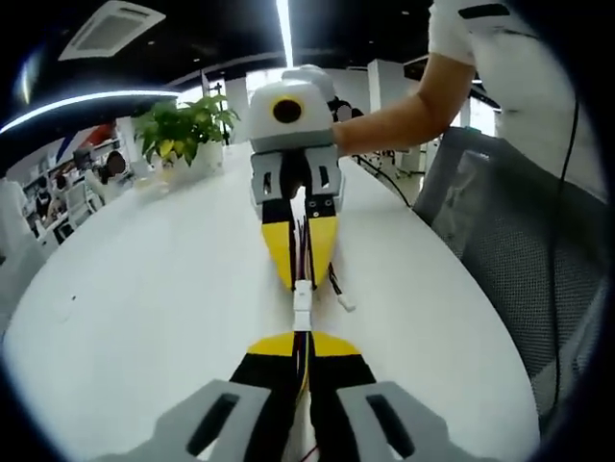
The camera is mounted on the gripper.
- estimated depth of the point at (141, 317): 15.6 cm
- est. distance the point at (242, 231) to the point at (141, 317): 18.7 cm
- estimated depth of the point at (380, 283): 19.0 cm
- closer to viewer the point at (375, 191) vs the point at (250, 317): The point at (250, 317)
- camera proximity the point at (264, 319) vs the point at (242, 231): The point at (264, 319)
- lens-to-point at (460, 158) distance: 22.8 cm
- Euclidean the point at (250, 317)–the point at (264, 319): 1.4 cm
